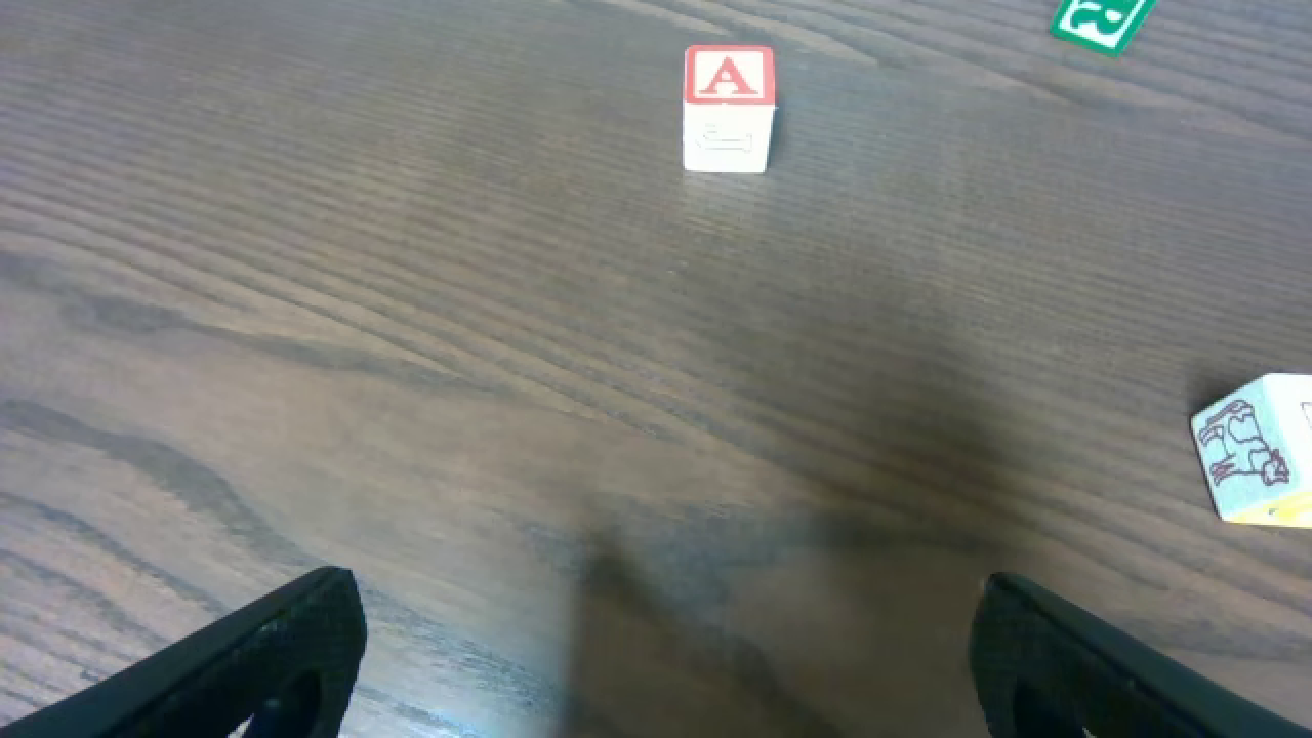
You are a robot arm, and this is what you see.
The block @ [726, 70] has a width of 29 mm.
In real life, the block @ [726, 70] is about 41 mm long.
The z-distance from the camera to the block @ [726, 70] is 222 mm.
